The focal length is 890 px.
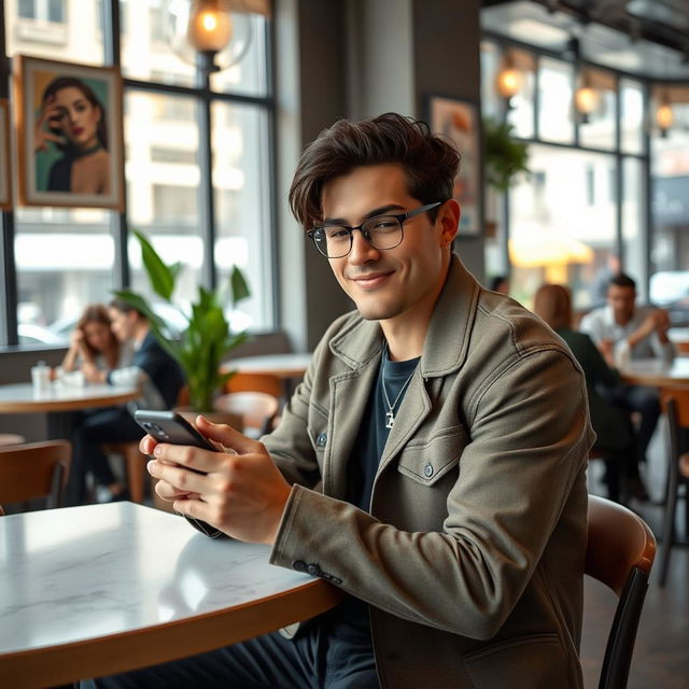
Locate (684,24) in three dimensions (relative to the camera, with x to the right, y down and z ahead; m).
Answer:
(3.49, -3.29, 9.16)

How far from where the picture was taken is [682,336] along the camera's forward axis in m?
7.56

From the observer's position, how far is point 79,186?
547cm

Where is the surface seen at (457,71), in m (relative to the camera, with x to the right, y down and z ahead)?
(0.86, -2.08, 6.80)

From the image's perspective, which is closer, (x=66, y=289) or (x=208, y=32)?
(x=208, y=32)

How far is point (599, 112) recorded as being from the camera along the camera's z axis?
8.63 m

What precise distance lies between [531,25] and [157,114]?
4.34 metres

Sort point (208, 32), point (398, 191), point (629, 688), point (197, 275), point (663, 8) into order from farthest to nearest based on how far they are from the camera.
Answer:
point (663, 8) → point (197, 275) → point (208, 32) → point (629, 688) → point (398, 191)

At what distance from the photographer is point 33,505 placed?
175 inches

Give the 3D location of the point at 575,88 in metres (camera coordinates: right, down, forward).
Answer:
(2.17, -2.40, 8.38)

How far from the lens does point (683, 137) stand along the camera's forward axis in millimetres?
11594

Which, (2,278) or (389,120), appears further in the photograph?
(2,278)

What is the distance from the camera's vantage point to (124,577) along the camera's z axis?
1224mm

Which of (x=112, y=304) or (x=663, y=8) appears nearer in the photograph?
(x=112, y=304)

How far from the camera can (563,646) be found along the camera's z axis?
4.24 feet

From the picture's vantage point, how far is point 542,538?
1.21 m

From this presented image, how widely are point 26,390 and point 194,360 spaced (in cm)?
96

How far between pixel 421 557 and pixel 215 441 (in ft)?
1.36

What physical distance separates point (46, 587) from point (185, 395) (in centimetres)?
348

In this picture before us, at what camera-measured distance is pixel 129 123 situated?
5855 mm

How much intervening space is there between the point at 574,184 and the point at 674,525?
6.84 meters

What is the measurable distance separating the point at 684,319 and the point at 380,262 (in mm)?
10088

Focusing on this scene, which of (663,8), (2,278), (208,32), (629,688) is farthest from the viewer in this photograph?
(663,8)
